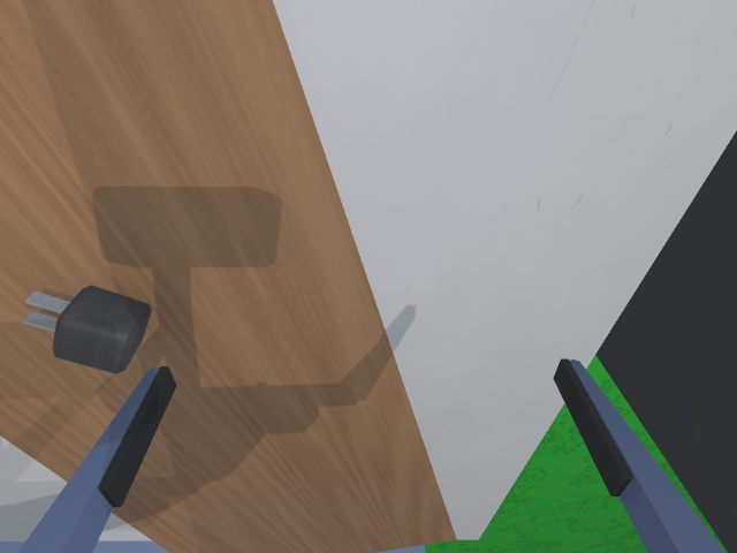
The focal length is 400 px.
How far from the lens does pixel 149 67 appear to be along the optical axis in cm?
13.2

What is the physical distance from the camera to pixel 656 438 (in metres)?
0.48

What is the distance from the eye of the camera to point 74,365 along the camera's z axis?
0.21 metres

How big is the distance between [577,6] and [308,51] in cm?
8.7

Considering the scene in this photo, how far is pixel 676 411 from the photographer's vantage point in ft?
1.51

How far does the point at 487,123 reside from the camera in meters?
0.15

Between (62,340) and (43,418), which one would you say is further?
(43,418)

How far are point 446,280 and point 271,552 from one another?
0.33 m

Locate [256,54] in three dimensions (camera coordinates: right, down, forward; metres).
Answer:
(-0.037, -0.072, 0.132)

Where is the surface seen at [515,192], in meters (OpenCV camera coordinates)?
(0.060, -0.034, 0.165)

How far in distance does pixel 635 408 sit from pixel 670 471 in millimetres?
1918

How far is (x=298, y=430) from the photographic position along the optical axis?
255 mm

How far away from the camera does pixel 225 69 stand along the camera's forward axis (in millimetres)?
134

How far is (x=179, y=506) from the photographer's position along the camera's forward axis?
30.5cm

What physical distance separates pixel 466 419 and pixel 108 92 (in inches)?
9.71

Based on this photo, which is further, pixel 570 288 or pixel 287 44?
pixel 570 288

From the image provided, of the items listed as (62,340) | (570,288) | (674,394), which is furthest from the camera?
(674,394)

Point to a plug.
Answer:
(93,327)
